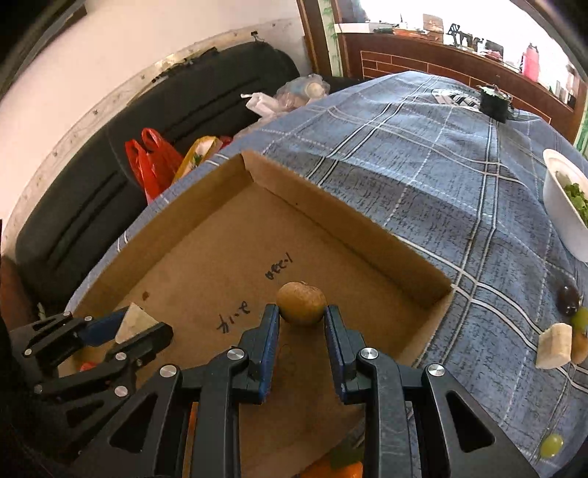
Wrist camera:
I want to know how far the shallow cardboard box located at (316, 195) is from the camera.
Roughly 5.9 in.

I want to know how far the small brown round fruit located at (301, 302) is from the camera.
Roughly 4.6 in.

I want to know how far point (412, 268) is from the camera.
Roughly 4.5 in.

I want to know how far point (140, 313) is from the camera.
Roughly 4.9 in.

I want to know how far point (338, 121) is from the camera.
Roughly 10.0 in.

I want to know how far point (285, 444) is from the camera.
Roughly 3.8 in.

Please tell me the depth of point (397, 99) as seen from the camera.
Roughly 10.9 in.

